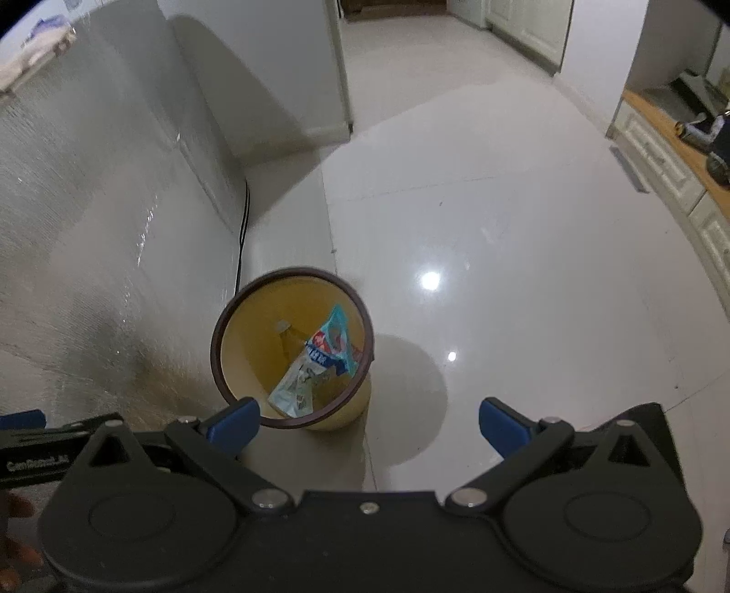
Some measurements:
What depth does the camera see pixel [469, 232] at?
~83.7 centimetres

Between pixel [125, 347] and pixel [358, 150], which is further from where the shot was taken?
Pixel [358, 150]

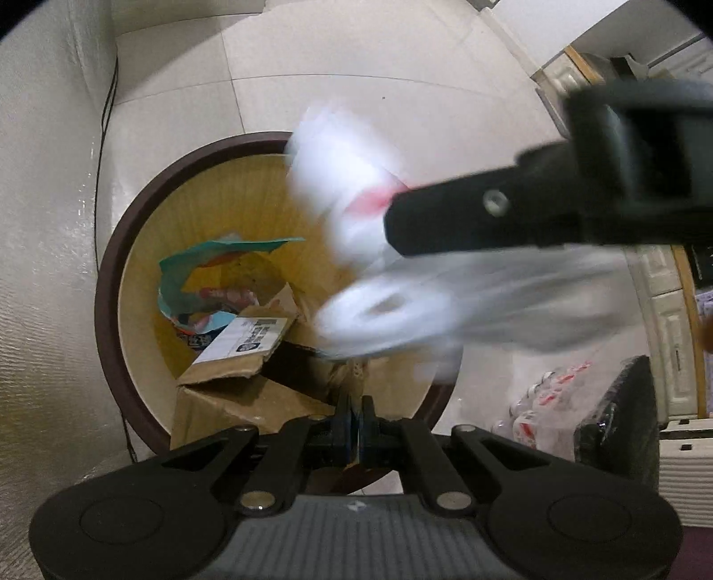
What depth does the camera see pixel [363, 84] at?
~59.2 centimetres

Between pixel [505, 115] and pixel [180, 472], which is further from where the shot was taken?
Pixel [505, 115]

